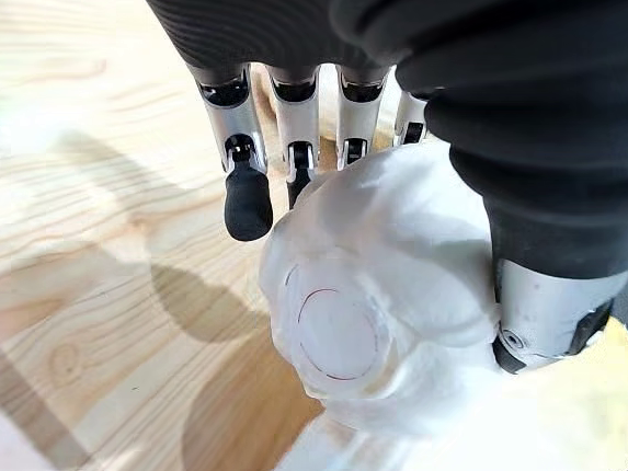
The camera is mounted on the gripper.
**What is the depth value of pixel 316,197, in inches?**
4.1 in

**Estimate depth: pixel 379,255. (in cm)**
8.9 cm

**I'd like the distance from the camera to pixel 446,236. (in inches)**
3.4 in

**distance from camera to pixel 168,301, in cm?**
22.7 cm

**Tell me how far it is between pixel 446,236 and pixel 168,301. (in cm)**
19.9 cm

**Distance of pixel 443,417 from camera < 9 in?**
yes

